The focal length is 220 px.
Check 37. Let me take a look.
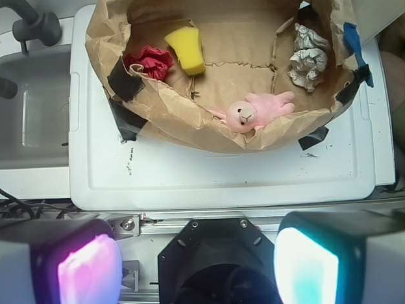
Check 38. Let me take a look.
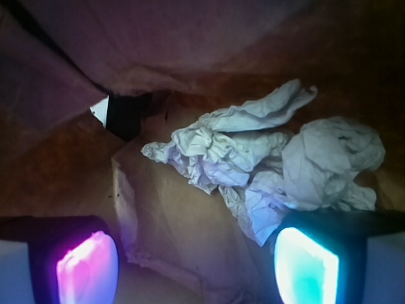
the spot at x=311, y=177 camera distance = 5.3 cm
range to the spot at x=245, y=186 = 6.9 cm
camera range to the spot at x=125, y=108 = 9.0 cm
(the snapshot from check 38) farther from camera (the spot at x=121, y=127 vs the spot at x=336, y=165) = the spot at x=121, y=127
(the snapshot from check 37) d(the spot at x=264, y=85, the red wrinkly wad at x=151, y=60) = 14.9 cm
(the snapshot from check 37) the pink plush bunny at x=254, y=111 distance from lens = 25.1 cm
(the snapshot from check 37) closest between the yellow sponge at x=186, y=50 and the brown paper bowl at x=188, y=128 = the brown paper bowl
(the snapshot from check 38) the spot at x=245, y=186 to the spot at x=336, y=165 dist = 2.7 cm
